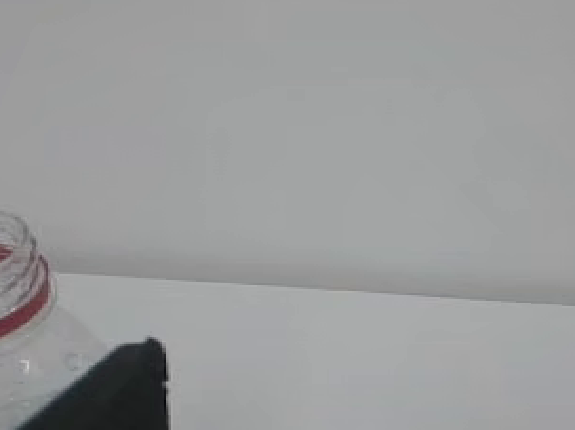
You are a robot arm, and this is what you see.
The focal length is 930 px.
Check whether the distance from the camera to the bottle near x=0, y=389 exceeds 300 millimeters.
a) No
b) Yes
a)

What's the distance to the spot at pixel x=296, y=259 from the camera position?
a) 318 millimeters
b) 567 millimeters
b)

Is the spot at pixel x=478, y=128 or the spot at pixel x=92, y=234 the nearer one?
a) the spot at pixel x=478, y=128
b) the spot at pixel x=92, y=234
a)

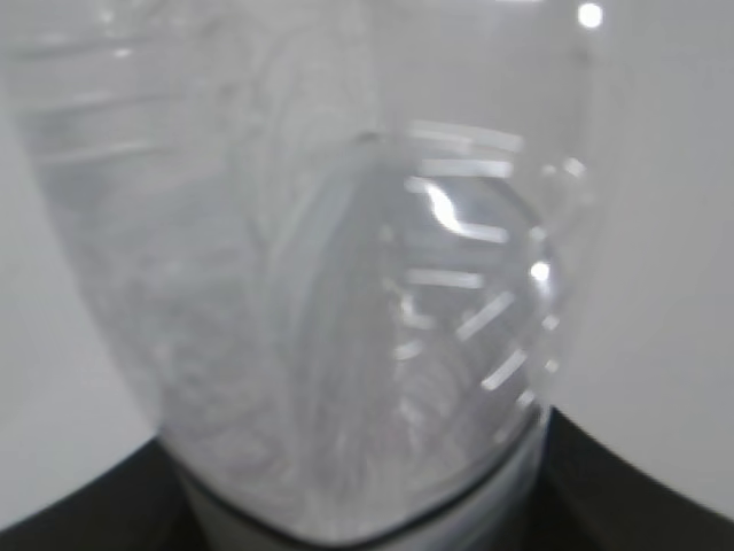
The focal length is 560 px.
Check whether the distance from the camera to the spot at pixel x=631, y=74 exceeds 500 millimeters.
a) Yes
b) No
b)

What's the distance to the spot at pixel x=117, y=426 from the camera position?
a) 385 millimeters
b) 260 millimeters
a)

